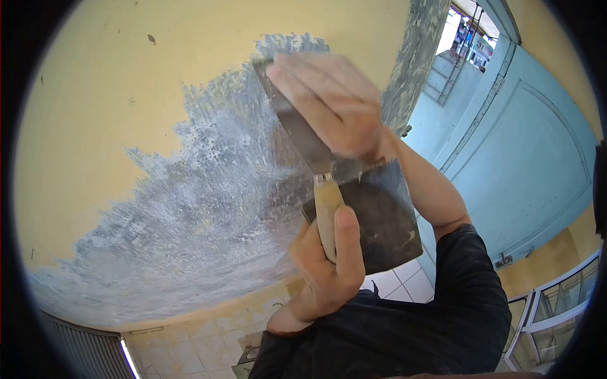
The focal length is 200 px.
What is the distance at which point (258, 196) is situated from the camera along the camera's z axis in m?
0.315

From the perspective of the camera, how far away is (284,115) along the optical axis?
0.156m

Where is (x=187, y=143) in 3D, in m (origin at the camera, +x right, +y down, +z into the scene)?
(-0.132, -0.049, 0.173)

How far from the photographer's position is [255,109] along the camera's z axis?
0.189m

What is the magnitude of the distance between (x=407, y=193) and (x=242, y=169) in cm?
20.7

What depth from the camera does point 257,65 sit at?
144 mm

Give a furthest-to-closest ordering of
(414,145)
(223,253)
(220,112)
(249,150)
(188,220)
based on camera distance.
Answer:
1. (414,145)
2. (223,253)
3. (188,220)
4. (249,150)
5. (220,112)

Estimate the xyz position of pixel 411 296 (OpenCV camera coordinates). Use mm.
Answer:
(883, 945, 1372)

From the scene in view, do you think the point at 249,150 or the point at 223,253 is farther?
the point at 223,253

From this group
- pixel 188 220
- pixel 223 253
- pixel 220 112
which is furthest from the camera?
pixel 223 253

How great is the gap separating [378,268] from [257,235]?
28.5cm

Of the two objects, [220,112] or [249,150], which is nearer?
[220,112]

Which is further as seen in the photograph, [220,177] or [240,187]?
[240,187]

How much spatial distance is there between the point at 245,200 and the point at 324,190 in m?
0.184

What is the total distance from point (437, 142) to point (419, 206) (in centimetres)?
118.7

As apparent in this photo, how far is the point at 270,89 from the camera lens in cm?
15.0

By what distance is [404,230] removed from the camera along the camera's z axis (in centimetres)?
20.9

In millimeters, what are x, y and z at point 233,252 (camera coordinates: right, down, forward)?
(-193, 156, 438)

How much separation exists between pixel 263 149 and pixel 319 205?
0.119m

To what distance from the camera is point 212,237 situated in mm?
337

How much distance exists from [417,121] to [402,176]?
4.554 feet

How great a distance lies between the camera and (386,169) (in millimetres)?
189

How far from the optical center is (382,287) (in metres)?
1.448
